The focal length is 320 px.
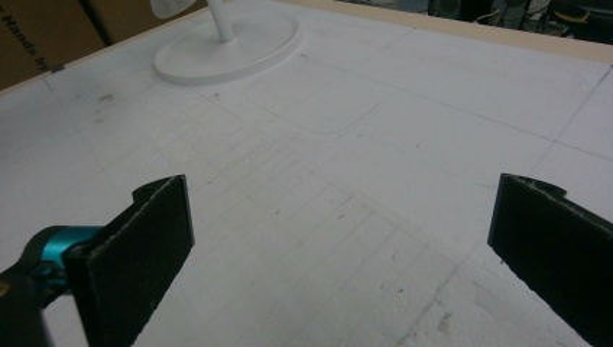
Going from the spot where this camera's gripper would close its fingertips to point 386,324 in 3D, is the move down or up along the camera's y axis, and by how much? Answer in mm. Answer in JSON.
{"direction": "down", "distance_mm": 69}

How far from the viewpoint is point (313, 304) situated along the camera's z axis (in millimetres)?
170

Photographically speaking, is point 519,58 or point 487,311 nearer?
point 487,311

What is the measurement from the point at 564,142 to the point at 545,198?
0.201 metres

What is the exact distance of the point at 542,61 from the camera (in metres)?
0.301

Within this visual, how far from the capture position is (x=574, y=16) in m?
0.793

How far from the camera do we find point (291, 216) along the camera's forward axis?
8.44 inches

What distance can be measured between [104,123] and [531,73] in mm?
440

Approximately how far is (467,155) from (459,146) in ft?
0.035

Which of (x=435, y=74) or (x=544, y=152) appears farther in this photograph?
(x=435, y=74)

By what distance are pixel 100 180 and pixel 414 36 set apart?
37.2 centimetres

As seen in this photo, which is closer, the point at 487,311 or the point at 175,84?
the point at 487,311

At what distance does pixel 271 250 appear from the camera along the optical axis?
19.8 cm

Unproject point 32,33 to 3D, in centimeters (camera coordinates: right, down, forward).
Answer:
(-127.5, -64.7, 145.5)

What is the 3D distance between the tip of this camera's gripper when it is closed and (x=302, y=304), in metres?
0.088

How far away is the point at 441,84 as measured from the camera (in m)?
0.299

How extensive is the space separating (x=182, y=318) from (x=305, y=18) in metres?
0.449

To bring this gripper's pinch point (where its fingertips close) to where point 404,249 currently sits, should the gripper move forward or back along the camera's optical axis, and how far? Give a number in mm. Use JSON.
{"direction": "forward", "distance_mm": 72}

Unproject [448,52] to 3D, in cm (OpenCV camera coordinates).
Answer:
(15.4, -13.0, 33.9)

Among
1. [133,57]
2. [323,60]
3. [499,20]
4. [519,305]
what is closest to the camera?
[519,305]

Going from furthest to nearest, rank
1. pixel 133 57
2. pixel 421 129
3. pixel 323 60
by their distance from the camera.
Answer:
1. pixel 133 57
2. pixel 323 60
3. pixel 421 129

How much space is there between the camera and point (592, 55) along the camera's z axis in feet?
0.967

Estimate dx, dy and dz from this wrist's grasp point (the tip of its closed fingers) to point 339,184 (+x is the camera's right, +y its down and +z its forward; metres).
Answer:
(0.015, 0.002, 0.116)

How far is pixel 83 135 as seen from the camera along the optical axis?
0.338 metres

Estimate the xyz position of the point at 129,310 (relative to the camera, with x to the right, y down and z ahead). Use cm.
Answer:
(-3.8, 2.9, 6.7)

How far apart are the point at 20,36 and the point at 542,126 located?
1.993m

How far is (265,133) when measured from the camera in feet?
0.941
